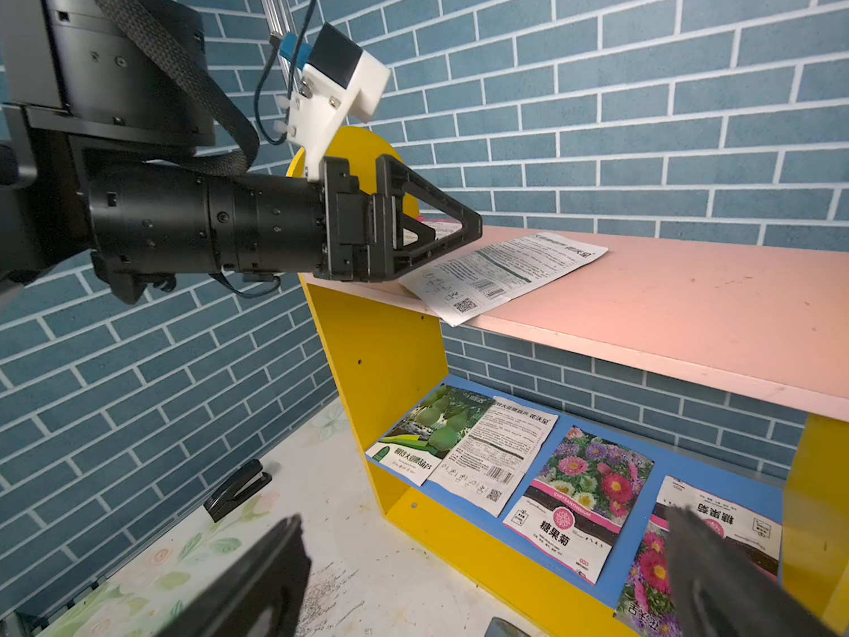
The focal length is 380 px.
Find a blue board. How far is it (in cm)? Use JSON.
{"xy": [704, 476], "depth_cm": 45.8}
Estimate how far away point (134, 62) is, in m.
0.17
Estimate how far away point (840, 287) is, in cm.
27.9
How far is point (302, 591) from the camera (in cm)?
9.6
